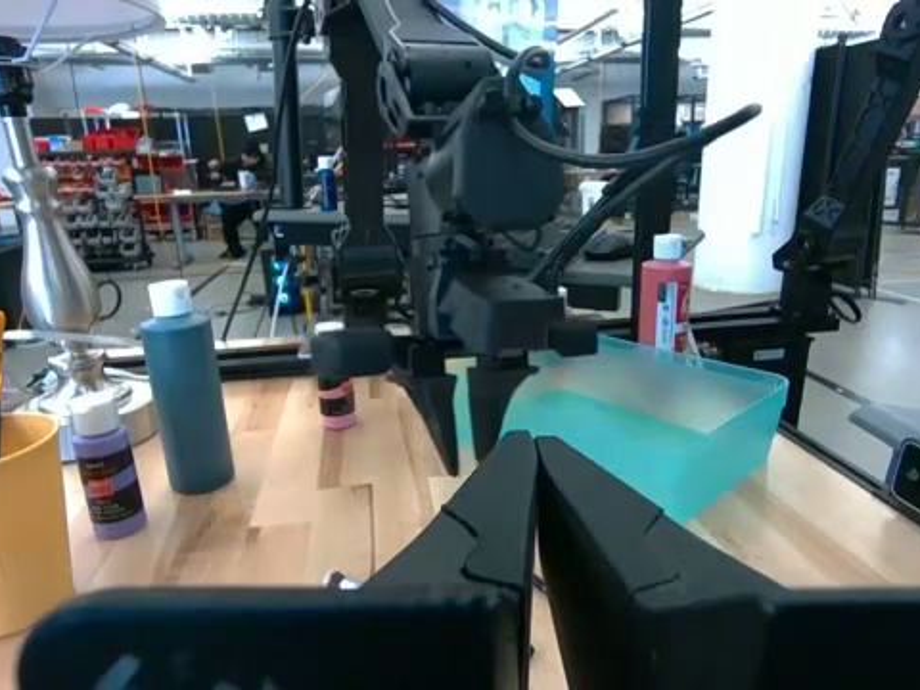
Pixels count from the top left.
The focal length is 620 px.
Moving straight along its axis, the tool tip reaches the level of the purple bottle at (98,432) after 11 in.
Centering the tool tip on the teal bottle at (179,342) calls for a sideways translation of 9 in left.
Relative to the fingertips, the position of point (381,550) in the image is lower.
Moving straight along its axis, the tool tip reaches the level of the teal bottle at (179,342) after 13 in.
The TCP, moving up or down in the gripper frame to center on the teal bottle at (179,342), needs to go 4 in down.
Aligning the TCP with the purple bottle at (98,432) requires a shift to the left.
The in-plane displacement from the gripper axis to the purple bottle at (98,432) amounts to 11 in left and 6 in down.
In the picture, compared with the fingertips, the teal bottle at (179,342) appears higher.
